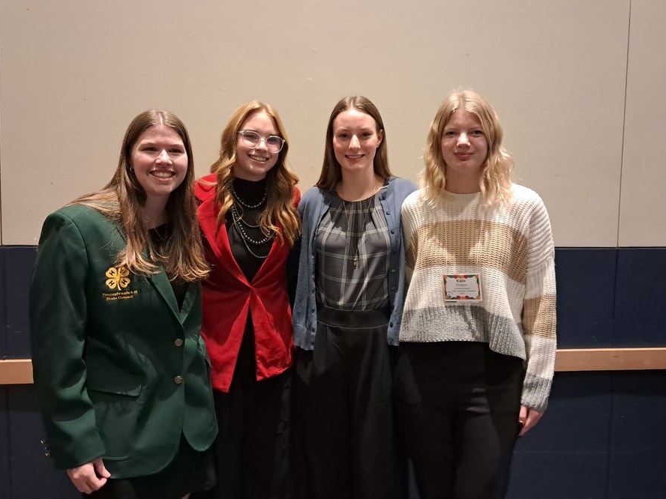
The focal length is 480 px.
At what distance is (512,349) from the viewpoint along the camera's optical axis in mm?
1597

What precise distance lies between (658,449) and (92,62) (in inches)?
133

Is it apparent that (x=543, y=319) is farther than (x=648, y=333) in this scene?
No

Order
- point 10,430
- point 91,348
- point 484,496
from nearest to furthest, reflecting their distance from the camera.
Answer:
point 91,348
point 484,496
point 10,430

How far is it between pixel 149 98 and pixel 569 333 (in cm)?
230

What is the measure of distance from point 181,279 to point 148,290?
0.44 feet

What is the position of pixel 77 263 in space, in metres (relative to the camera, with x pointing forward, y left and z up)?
(1.26, 0.68, -0.04)

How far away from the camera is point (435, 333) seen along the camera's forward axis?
164 centimetres

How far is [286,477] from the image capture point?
1.85 metres

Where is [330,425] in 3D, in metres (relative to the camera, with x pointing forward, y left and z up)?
(1.77, 0.01, -0.65)

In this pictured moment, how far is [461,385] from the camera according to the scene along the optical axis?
1615mm

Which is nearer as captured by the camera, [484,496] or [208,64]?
[484,496]

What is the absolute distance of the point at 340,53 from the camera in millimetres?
2229

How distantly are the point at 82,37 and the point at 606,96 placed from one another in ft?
8.08

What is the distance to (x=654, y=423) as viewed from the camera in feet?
8.28

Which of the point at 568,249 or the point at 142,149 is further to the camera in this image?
the point at 568,249

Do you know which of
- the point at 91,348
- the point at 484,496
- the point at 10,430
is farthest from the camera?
the point at 10,430

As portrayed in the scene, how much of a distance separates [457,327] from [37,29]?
7.10 ft

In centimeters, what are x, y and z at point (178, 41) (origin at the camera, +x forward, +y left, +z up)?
(215, 70, 94)

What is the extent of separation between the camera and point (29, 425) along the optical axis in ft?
7.11

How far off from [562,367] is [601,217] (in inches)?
30.0

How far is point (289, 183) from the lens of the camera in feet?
6.39

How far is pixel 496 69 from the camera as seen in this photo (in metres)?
2.31
